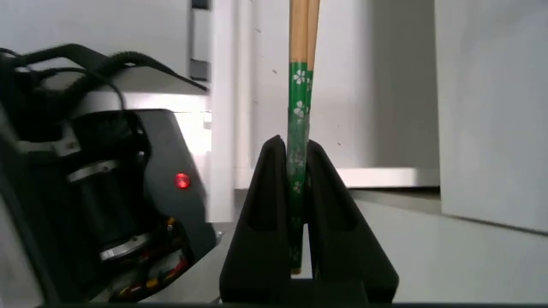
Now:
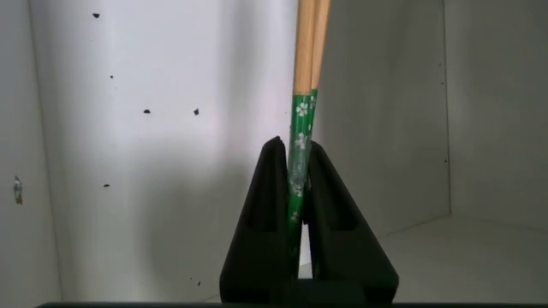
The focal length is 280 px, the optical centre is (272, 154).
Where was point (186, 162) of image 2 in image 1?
hidden
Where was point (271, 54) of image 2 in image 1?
[340, 39]
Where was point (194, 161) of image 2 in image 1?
hidden
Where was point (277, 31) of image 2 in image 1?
[345, 26]
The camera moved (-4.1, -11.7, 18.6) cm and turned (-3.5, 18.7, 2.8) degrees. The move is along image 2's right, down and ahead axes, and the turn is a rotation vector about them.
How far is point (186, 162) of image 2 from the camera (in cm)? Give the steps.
Match in image 1: hidden, so can't triangulate
Depth by eye ≈ 19.0 cm
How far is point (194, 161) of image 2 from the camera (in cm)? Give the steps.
Match in image 1: hidden, so can't triangulate
Depth by eye ≈ 19.3 cm
